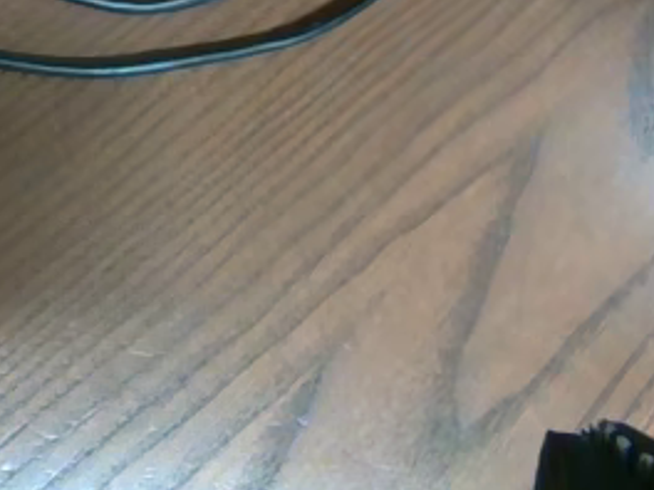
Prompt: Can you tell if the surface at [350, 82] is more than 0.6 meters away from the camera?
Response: no

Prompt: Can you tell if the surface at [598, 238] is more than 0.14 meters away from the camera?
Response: yes

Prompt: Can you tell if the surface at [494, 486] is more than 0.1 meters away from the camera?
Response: yes

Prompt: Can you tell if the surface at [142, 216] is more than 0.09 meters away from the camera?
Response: yes

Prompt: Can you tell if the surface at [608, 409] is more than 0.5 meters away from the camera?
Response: no

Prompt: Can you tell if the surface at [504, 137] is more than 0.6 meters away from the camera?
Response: no

